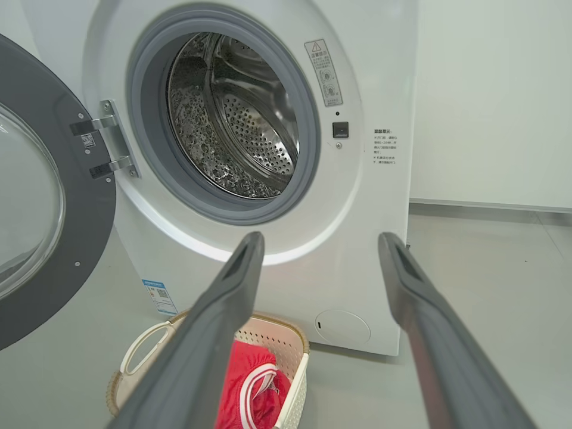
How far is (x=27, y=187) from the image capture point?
385 millimetres

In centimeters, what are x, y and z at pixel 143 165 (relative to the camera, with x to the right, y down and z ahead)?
(-23.9, -8.2, 50.6)

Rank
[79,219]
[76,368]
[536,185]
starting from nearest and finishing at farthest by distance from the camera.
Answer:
1. [79,219]
2. [76,368]
3. [536,185]

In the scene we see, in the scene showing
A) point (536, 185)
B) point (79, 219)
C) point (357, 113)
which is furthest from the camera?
point (536, 185)

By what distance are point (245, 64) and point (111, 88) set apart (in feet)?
1.057

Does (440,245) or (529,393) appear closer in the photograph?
(529,393)

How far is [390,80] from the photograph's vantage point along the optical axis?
30.2 centimetres

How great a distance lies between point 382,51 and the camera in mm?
293

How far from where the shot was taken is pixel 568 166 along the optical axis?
2.358 feet

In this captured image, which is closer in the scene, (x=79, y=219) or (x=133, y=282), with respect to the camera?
(x=79, y=219)

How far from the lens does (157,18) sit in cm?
37.5

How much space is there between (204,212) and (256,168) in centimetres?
31.5

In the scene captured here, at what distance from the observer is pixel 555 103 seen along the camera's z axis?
656 millimetres

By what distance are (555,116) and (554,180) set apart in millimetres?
189

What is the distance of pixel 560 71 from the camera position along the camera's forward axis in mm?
618

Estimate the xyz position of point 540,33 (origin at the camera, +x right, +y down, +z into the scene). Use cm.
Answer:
(57.4, -41.1, 59.7)

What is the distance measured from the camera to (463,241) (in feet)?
2.704

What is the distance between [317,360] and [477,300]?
1.292 feet

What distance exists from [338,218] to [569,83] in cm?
70.7

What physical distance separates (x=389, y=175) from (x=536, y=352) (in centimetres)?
48.9

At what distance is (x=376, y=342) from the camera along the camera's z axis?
1.661ft

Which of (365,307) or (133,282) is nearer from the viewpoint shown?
(365,307)

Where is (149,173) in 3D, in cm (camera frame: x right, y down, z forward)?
(-23.2, -7.0, 51.1)
